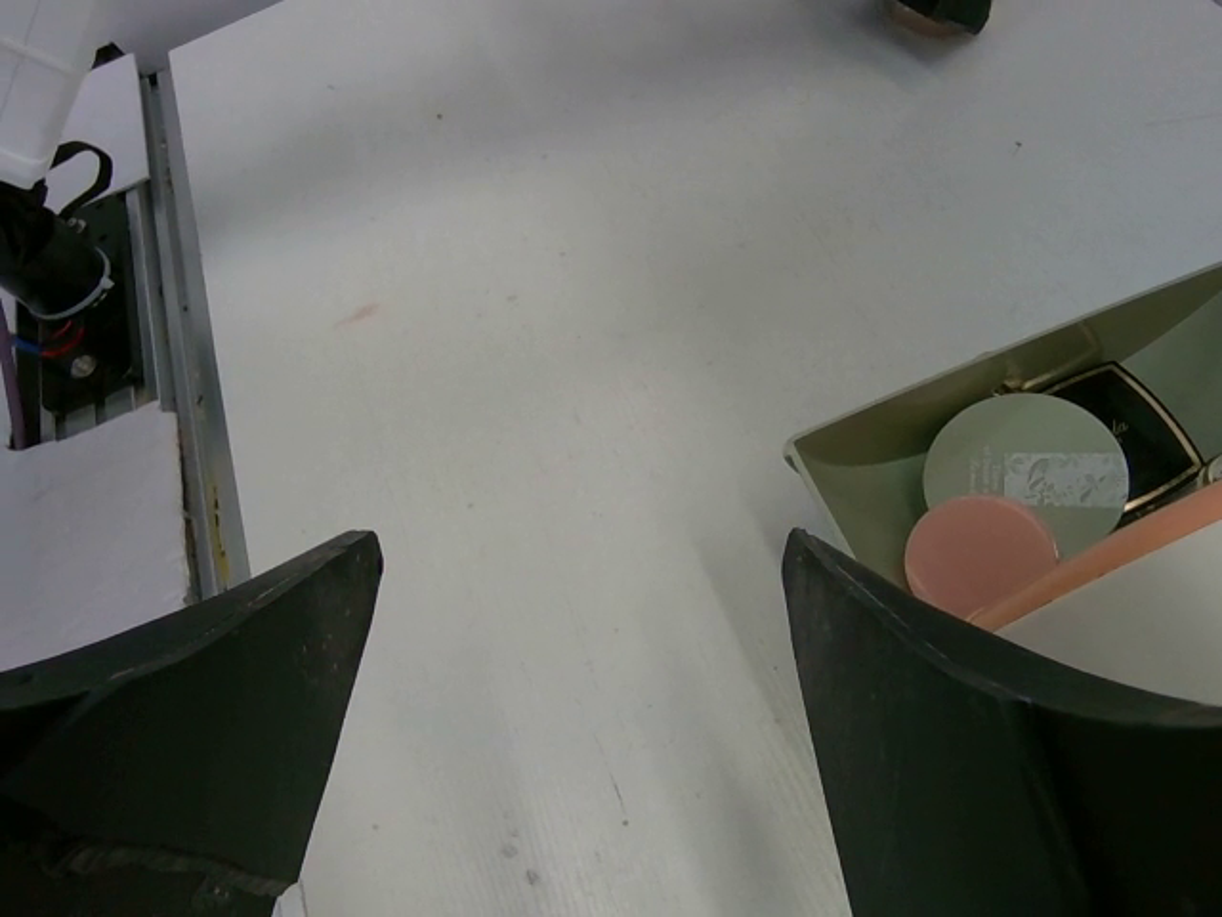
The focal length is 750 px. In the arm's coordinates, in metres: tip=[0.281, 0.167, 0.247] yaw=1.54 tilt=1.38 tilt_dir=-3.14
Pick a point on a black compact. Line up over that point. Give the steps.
Black compact: at (1131, 411)
Where the gripper would land: (675, 736)
Error right in the picture ≈ 0.208 m
Error up in the picture ≈ 0.122 m
Picture right, in the arm's axes = (cos(yaw), sin(yaw)) = (cos(1.54), sin(1.54)) = (0.031, 1.000)
Picture up, in the arm's axes = (-sin(yaw), cos(yaw)) = (-1.000, 0.031)
Move = error right × picture right + error up × picture up = 0.208 × (0.031, 1.000) + 0.122 × (-1.000, 0.031) = (-0.116, 0.212) m
New position = tip + move = (0.281, 0.167) + (-0.116, 0.212) = (0.165, 0.379) m
Distance to move = √((-0.116)² + 0.212²) = 0.242 m
Already lined up (within 0.02 m)? 0.242 ≥ 0.02, so no
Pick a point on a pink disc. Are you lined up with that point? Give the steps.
Pink disc: at (978, 551)
Where the gripper would land: (675, 736)
Error right in the picture ≈ 0.130 m
Error up in the picture ≈ 0.059 m
Picture right, in the arm's axes = (cos(yaw), sin(yaw)) = (cos(1.54), sin(1.54)) = (0.031, 1.000)
Picture up, in the arm's axes = (-sin(yaw), cos(yaw)) = (-1.000, 0.031)
Move = error right × picture right + error up × picture up = 0.130 × (0.031, 1.000) + 0.059 × (-1.000, 0.031) = (-0.055, 0.132) m
New position = tip + move = (0.281, 0.167) + (-0.055, 0.132) = (0.226, 0.299) m
Distance to move = √((-0.055)² + 0.132²) = 0.143 m
Lined up (within 0.02 m)? 0.143 ≥ 0.02, so no
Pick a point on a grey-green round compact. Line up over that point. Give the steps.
Grey-green round compact: at (1022, 459)
Where the gripper would land: (675, 736)
Error right in the picture ≈ 0.154 m
Error up in the picture ≈ 0.097 m
Picture right, in the arm's axes = (cos(yaw), sin(yaw)) = (cos(1.54), sin(1.54)) = (0.031, 1.000)
Picture up, in the arm's axes = (-sin(yaw), cos(yaw)) = (-1.000, 0.031)
Move = error right × picture right + error up × picture up = 0.154 × (0.031, 1.000) + 0.097 × (-1.000, 0.031) = (-0.092, 0.157) m
New position = tip + move = (0.281, 0.167) + (-0.092, 0.157) = (0.189, 0.324) m
Distance to move = √((-0.092)² + 0.157²) = 0.182 m
Already lined up (within 0.02 m)? 0.182 ≥ 0.02, so no
